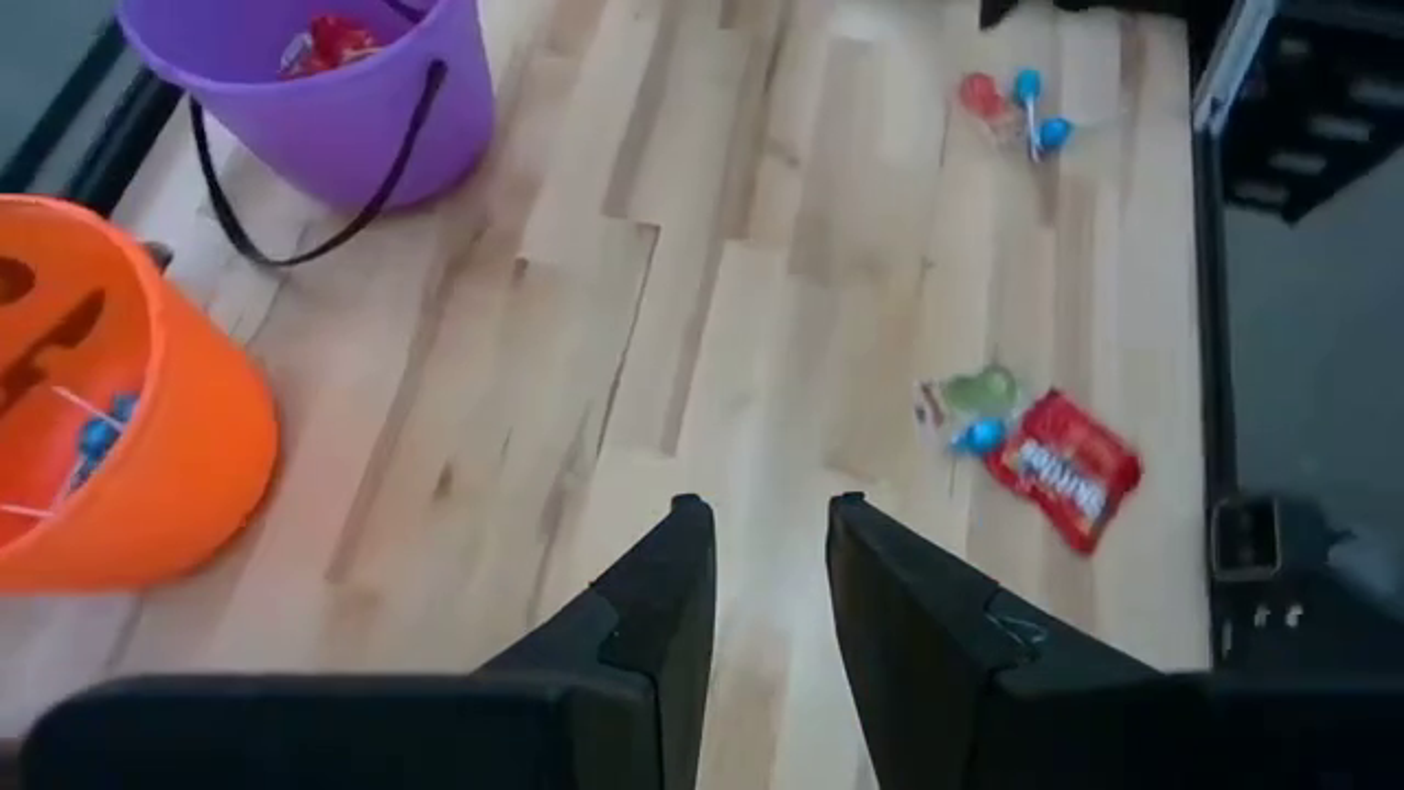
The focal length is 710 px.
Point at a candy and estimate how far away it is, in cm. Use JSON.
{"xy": [1065, 461], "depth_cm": 41.6}
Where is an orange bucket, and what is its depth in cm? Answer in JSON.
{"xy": [104, 332], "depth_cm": 40.1}
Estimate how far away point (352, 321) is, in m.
0.448
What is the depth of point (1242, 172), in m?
0.518
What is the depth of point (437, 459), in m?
0.419
